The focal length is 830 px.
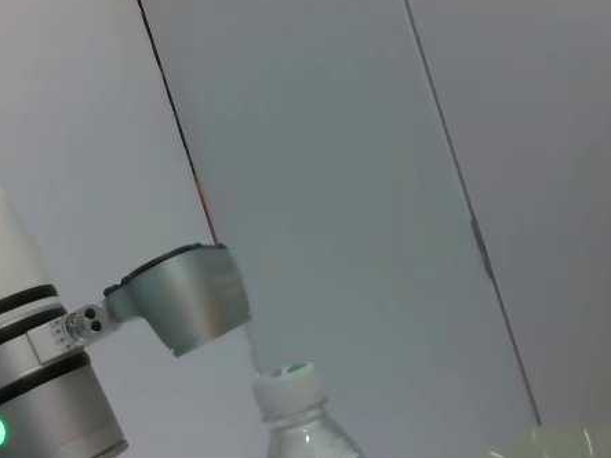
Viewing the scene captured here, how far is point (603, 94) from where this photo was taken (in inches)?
20.47

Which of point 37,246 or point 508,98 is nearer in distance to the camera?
point 508,98

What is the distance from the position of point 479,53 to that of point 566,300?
182mm

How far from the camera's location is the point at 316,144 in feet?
2.48

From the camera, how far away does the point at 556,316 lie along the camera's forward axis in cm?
59.5

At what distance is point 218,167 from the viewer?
90.7 centimetres

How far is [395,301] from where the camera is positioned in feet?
2.39

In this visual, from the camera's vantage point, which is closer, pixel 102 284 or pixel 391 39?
pixel 391 39

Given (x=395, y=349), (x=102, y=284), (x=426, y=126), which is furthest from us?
(x=102, y=284)

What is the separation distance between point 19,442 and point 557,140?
38.1 cm

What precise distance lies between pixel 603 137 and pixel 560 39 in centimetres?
6.7

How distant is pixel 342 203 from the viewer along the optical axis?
74.9 centimetres

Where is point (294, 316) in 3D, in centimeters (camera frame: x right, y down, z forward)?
(-1.1, 9.1, 86.3)

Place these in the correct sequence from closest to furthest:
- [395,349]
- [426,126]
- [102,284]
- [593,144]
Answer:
[593,144]
[426,126]
[395,349]
[102,284]

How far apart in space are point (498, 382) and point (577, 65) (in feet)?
0.84

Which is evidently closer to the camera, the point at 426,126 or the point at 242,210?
the point at 426,126

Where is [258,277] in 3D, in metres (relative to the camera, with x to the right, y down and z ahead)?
(-0.051, 0.053, 0.899)

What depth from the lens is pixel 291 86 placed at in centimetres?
76.4

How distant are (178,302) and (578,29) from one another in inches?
12.55

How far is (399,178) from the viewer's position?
683mm

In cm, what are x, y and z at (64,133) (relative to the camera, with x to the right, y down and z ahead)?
(-25.4, -10.1, 87.8)

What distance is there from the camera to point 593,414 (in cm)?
59.4

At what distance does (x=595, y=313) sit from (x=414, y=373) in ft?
0.67
